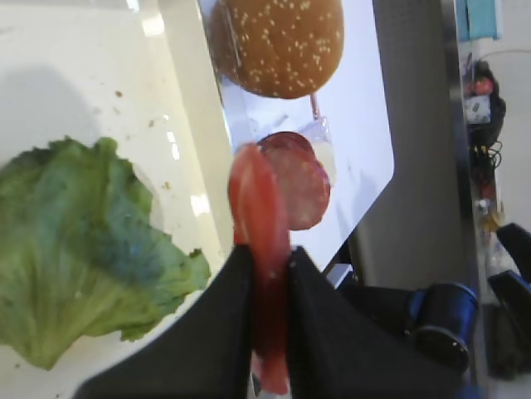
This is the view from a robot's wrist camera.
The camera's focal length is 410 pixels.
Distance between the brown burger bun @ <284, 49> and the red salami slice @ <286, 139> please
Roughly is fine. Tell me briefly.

Around 6 cm.

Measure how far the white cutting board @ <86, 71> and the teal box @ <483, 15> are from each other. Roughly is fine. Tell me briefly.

It comes to 143 cm.

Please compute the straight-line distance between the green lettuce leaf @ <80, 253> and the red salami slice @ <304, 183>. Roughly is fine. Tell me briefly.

15 cm

